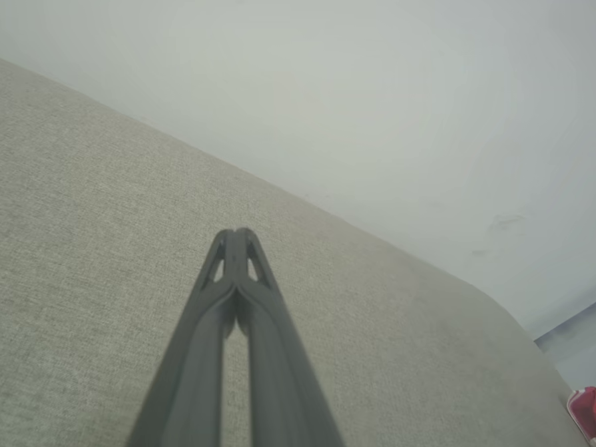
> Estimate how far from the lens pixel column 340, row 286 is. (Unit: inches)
14.1 inches
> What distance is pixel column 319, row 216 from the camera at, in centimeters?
47.4 centimeters
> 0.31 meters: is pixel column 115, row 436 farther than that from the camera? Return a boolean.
false
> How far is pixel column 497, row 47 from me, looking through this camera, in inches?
23.8 inches
